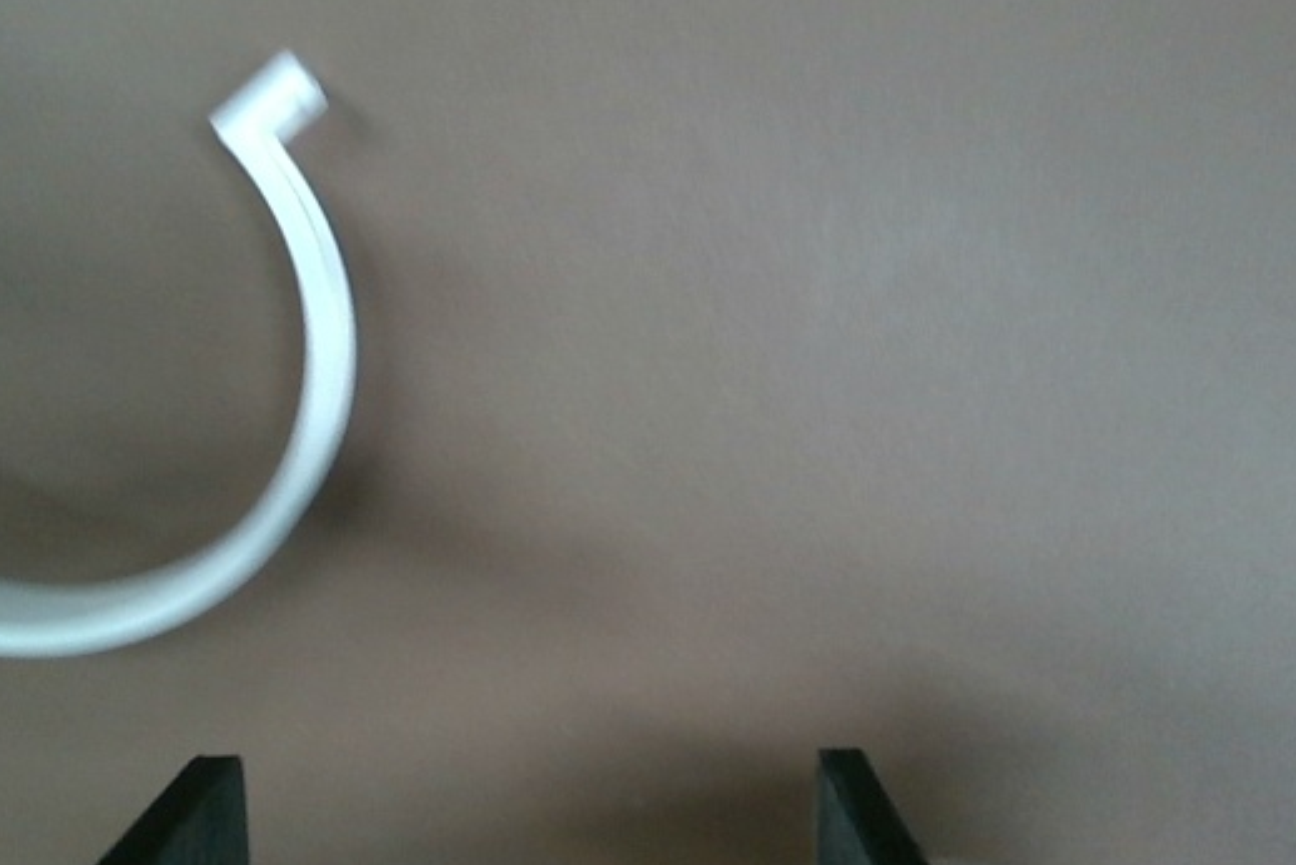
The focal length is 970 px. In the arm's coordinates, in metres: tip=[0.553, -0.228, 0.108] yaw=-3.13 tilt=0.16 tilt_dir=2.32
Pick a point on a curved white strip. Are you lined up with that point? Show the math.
Curved white strip: pixel (304, 477)
Where the gripper would land: (517, 544)
Gap right in the picture ≈ -0.055 m
Gap up in the picture ≈ 0.027 m
Picture right, in the arm's axes = (cos(yaw), sin(yaw)) = (cos(-3.13), sin(-3.13)) = (-1.000, -0.012)
Picture up, in the arm's axes = (-sin(yaw), cos(yaw)) = (0.012, -1.000)
Move = gap right × picture right + gap up × picture up = -0.055 × (-1.000, -0.012) + 0.027 × (0.012, -1.000) = (0.055, -0.026) m
Goal = tip + move = (0.553, -0.228) + (0.055, -0.026) = (0.608, -0.254) m
Distance to move = √(0.055² + (-0.026)²) = 0.061 m
Lined up (within 0.02 m)? 0.061 ≥ 0.02, so no
